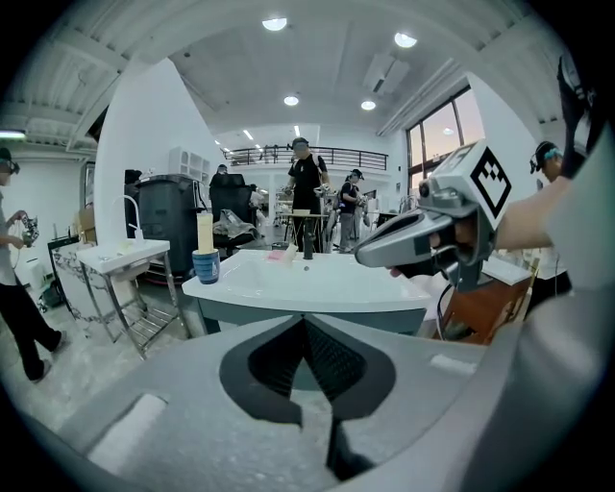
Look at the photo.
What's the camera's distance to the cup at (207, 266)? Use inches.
Close to 14.2in.
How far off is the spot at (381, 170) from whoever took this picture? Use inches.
About 225.5in from the camera.
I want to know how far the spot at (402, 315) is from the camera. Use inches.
Close to 12.9in.
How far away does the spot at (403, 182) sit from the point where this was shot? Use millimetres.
That's 4882mm.
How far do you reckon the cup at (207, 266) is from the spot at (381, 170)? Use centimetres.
My estimate is 731.1cm.
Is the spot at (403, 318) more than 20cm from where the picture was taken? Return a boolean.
True
